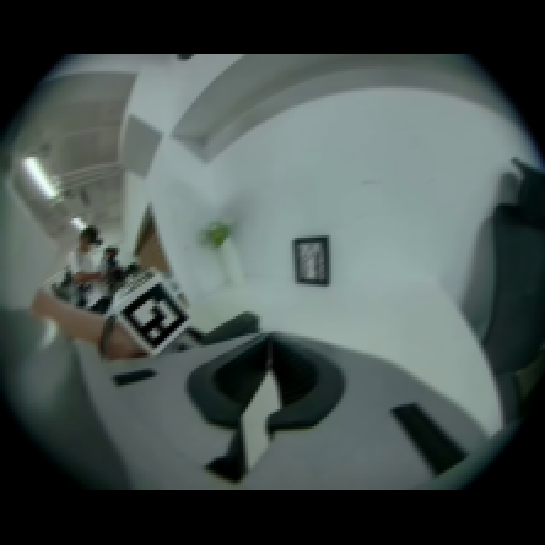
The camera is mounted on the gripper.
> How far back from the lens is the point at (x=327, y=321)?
10.7 inches.
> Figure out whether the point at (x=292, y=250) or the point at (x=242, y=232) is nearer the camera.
The point at (x=292, y=250).
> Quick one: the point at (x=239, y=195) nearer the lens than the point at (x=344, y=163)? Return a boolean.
False
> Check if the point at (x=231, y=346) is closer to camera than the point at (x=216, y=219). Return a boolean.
True
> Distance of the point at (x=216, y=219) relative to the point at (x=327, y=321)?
22.7 inches.
